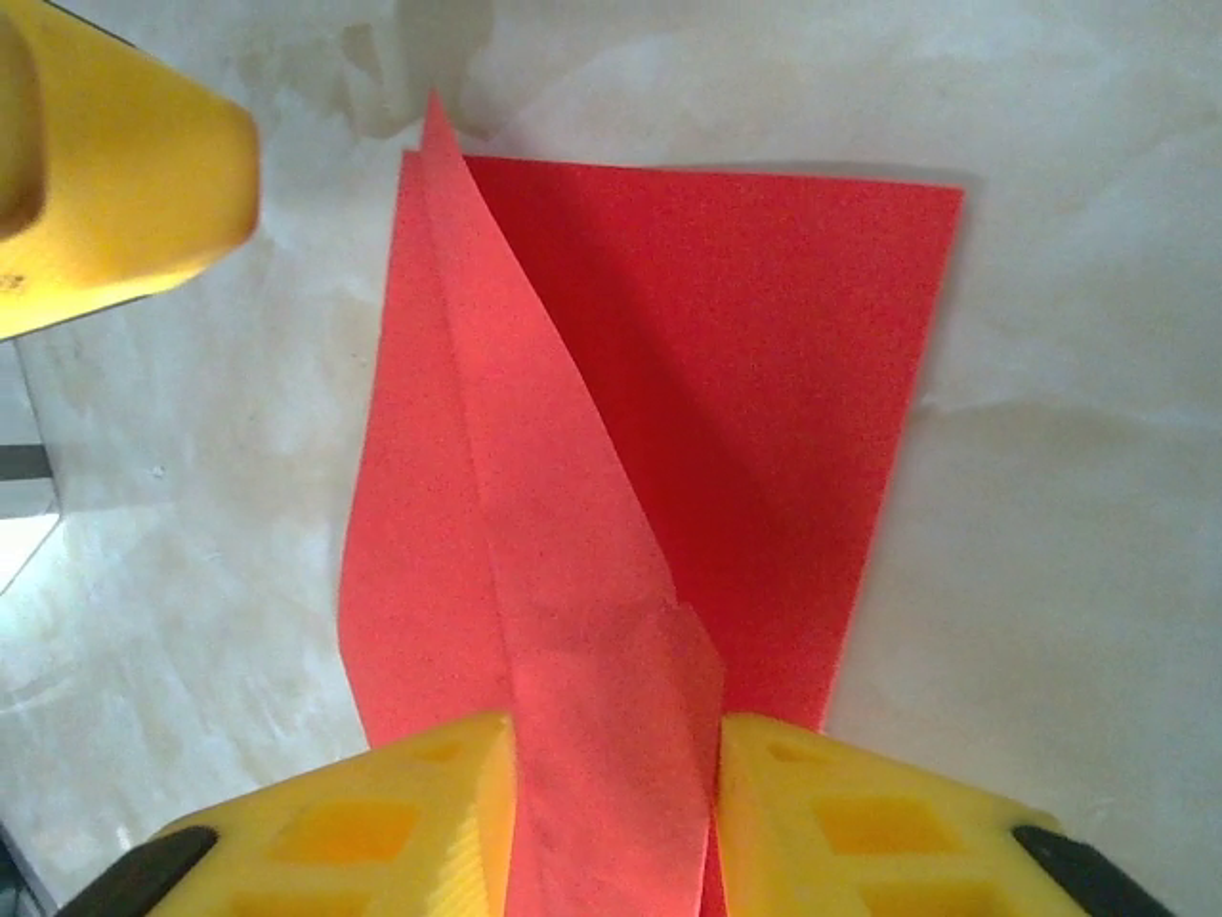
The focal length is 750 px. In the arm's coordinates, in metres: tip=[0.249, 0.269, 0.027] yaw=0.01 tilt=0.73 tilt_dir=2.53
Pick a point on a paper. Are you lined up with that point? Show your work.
Paper: pixel (739, 316)
Spot straight below the gripper: (648, 731)
Offset right in the image ≈ 0.009 m
Offset up in the image ≈ 0.054 m
Image right, in the arm's axes = (cos(yaw), sin(yaw)) = (cos(0.01), sin(0.01)) = (1.000, 0.010)
Image up, in the arm's axes = (-sin(yaw), cos(yaw)) = (-0.010, 1.000)
Move = offset right × image right + offset up × image up = 0.009 × (1.000, 0.010) + 0.054 × (-0.010, 1.000) = (0.008, 0.054) m
New position = tip + move = (0.249, 0.269) + (0.008, 0.054) = (0.257, 0.323) m
Length of the move = √(0.008² + 0.054²) = 0.055 m
Lined up (within 0.02 m)? 0.055 ≥ 0.02, so no
